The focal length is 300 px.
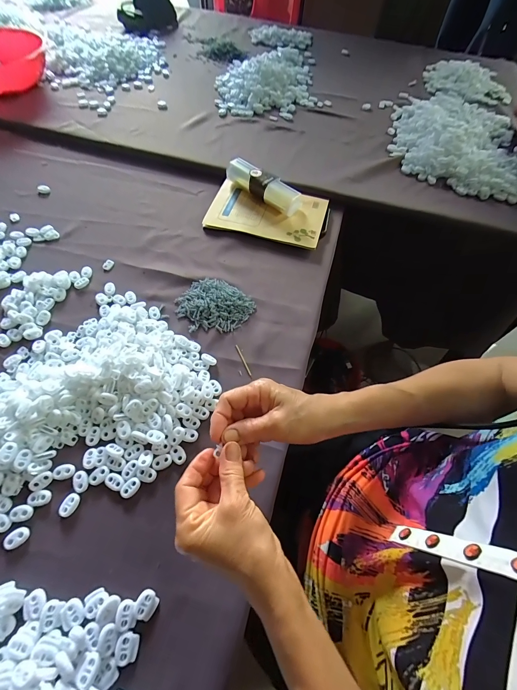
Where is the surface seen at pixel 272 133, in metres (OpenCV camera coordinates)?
(0.031, -0.486, 0.679)

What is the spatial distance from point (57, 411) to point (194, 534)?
0.773 feet

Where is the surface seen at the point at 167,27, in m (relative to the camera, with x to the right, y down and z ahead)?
(-0.311, -1.088, 1.014)

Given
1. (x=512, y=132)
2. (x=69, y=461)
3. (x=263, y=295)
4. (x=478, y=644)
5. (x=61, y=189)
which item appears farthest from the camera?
(x=512, y=132)

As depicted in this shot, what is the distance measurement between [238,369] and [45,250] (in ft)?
1.31

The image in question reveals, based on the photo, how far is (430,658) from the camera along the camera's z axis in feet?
0.61

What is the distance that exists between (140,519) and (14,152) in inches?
31.44

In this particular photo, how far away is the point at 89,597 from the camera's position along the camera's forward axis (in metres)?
0.28

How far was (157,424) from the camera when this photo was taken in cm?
35.3

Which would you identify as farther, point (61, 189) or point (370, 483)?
point (61, 189)

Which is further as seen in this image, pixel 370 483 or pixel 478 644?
pixel 370 483

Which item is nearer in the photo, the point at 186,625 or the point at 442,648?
the point at 442,648

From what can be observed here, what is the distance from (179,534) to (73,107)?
37.93 inches

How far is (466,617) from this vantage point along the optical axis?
0.587 ft

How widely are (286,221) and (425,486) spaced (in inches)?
17.90

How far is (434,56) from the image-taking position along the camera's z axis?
3.116ft

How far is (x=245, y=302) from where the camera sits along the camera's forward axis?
45.5cm

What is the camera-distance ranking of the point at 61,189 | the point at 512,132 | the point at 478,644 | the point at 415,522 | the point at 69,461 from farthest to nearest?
1. the point at 512,132
2. the point at 61,189
3. the point at 69,461
4. the point at 415,522
5. the point at 478,644

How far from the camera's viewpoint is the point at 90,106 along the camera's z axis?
2.371ft

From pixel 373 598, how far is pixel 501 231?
621mm

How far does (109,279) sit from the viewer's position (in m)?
0.47

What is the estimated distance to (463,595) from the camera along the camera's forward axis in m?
0.19

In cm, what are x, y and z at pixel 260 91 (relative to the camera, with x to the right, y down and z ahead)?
(0.5, -64.5, 75.1)
